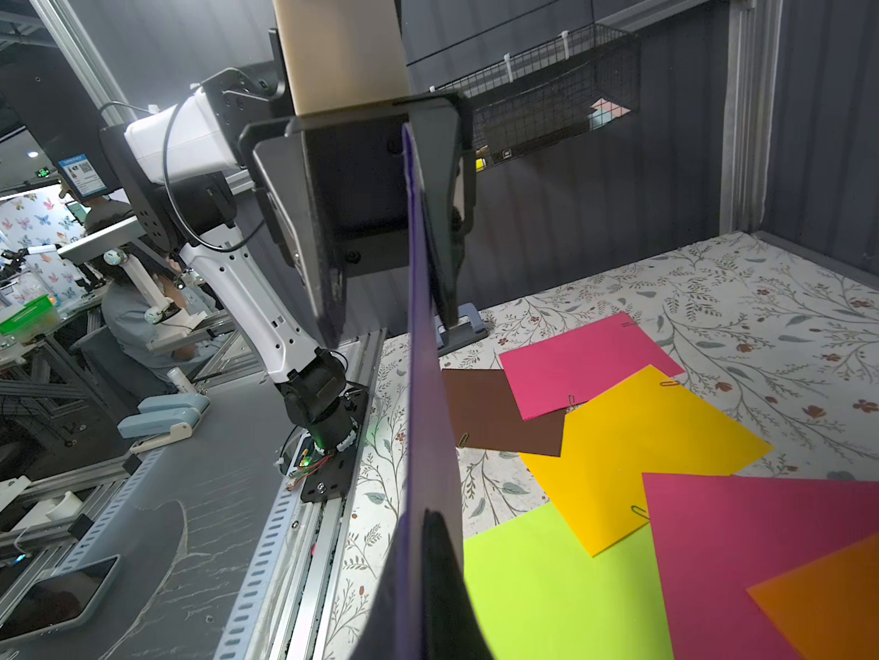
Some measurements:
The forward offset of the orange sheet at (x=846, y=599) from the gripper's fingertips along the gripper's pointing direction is 4 in.
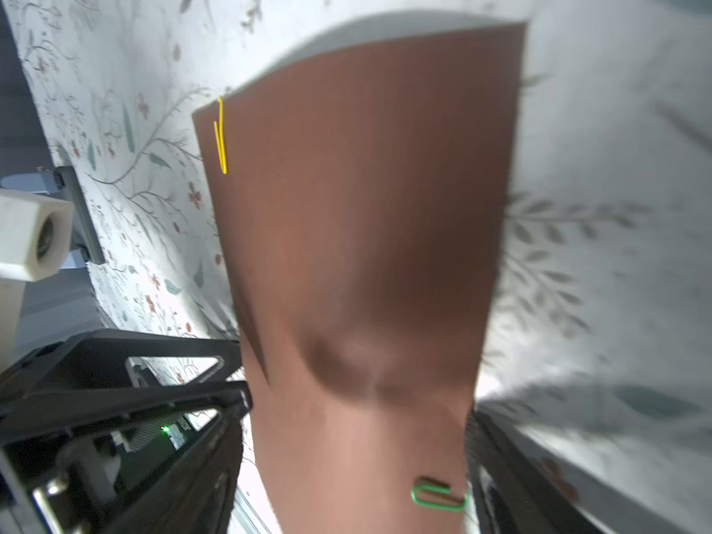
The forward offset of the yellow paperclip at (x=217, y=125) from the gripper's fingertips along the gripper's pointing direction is 3 in.
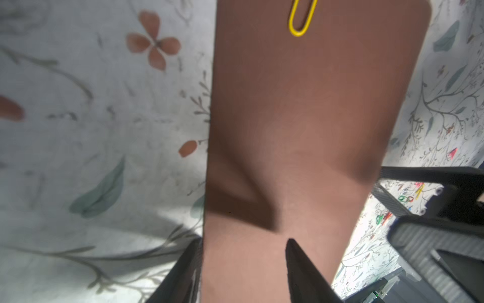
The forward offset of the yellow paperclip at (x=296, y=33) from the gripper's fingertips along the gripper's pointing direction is 1 in.
